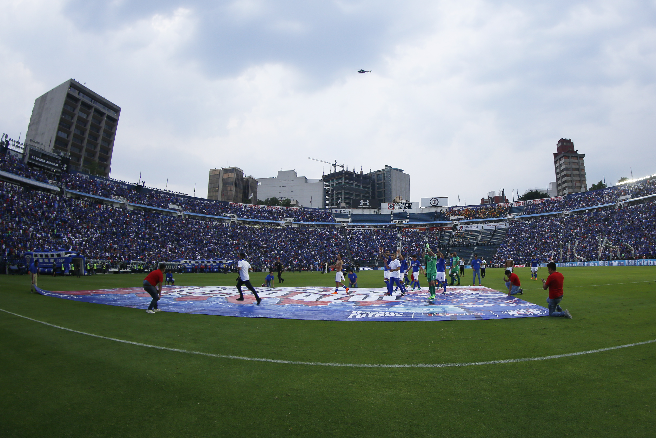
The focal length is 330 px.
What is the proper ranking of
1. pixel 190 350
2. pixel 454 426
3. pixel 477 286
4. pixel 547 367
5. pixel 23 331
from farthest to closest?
1. pixel 477 286
2. pixel 23 331
3. pixel 190 350
4. pixel 547 367
5. pixel 454 426

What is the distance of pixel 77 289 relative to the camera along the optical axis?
59.0 feet

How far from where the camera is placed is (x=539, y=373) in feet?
16.3

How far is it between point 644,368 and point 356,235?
213ft

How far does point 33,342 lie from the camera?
6.68m

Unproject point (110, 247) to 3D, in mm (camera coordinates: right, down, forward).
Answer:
(-26642, 3536, 40250)

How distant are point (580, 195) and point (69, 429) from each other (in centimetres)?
7696

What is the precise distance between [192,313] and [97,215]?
41.6 metres

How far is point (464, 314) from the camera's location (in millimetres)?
10164

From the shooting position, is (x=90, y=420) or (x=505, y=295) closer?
(x=90, y=420)

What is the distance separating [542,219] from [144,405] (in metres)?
71.7

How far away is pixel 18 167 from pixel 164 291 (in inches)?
1459

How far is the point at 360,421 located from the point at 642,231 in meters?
60.0

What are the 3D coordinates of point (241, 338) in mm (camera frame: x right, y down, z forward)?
(-1938, 2666, 7336)

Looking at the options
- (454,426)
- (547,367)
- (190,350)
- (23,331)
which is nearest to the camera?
(454,426)

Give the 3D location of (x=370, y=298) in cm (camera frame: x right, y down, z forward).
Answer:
(189, 353, 1451)

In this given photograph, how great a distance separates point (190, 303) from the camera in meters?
13.1

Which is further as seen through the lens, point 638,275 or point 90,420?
point 638,275

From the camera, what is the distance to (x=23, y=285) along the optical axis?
62.4ft

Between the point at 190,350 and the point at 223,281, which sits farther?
the point at 223,281

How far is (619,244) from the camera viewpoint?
150 feet

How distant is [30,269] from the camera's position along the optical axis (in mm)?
15828

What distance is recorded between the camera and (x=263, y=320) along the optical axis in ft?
31.4
